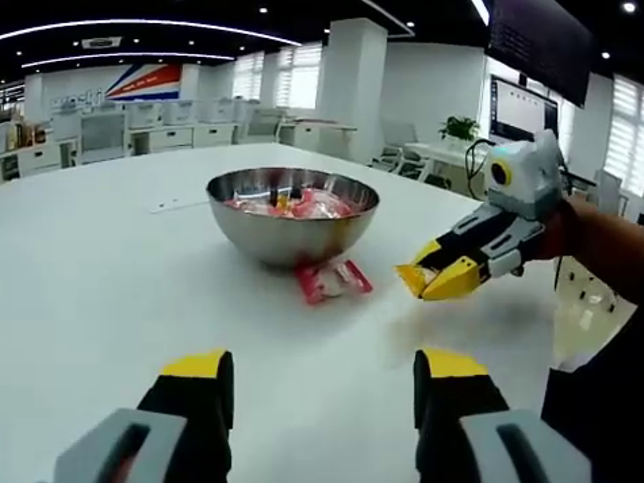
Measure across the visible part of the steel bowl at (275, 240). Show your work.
Actual size ≈ 15.3 cm
Edge pixels: (215, 217), (371, 217)
Apparent size = 371 - 215 = 156 px
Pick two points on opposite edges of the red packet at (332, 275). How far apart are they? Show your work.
Actual size ≈ 3.8 cm
Edge pixels: (329, 262), (337, 297)
Apparent size = sqrt((337 - 329)^2 + (297 - 262)^2) = 36 px
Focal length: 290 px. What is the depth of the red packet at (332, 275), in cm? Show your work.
Depth = focal length * actual size / apparent size = 290 * 3.8 / 36 = 30.6 cm
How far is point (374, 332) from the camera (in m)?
0.24
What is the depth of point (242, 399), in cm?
16.2
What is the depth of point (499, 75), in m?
3.63
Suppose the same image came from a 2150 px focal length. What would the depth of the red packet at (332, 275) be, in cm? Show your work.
Depth = focal length * actual size / apparent size = 2150 * 3.8 / 36 = 226.9 cm
